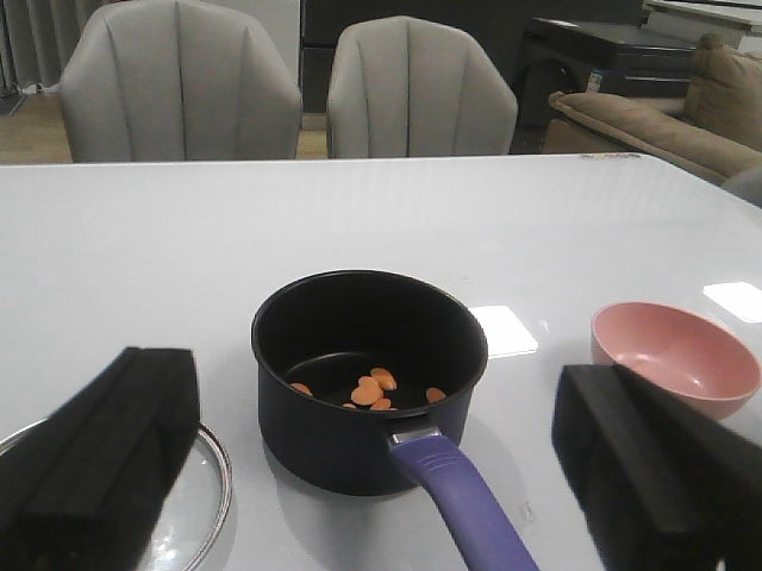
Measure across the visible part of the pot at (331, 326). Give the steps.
Real size ≈ 13.7 cm
Opposite edges: (274, 456), (466, 413)
Apparent size = √((466 - 274)² + (456 - 413)²) = 197 px
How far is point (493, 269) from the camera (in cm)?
69.7
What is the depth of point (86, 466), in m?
0.077
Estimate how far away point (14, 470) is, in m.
0.076
